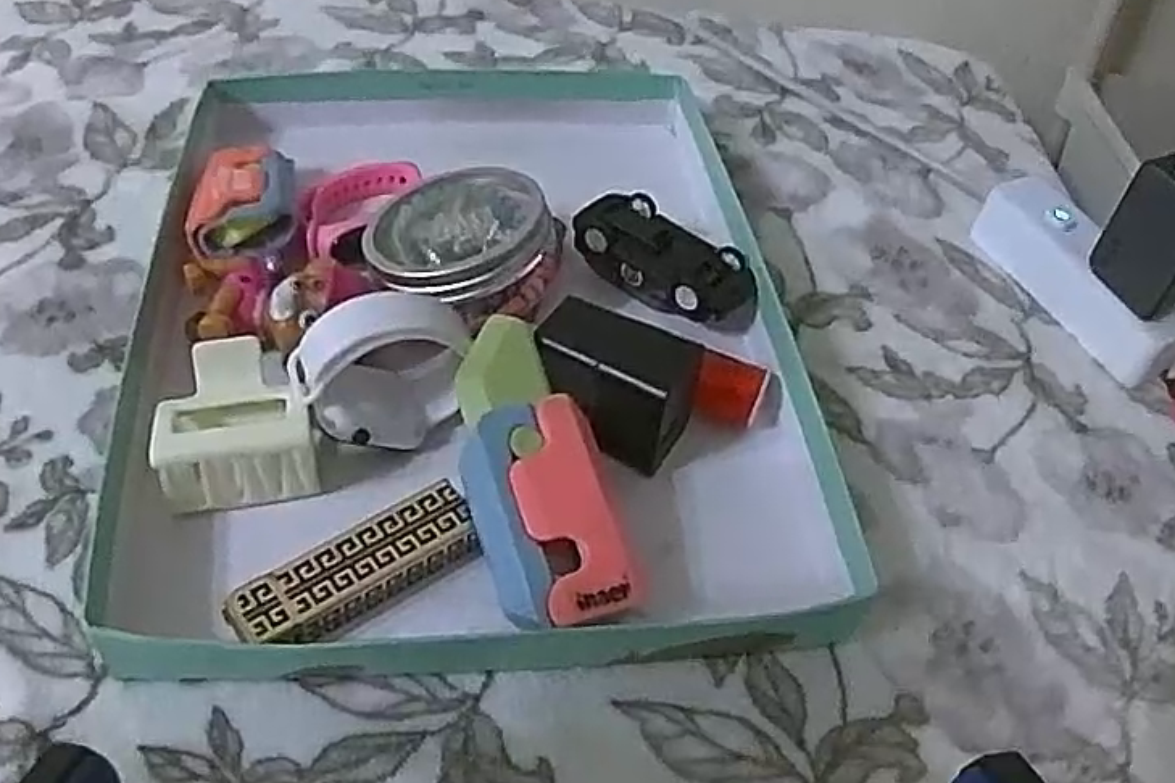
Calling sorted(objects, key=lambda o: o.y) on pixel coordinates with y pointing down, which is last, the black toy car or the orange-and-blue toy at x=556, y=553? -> the orange-and-blue toy
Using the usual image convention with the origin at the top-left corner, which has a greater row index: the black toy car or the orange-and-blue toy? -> the orange-and-blue toy
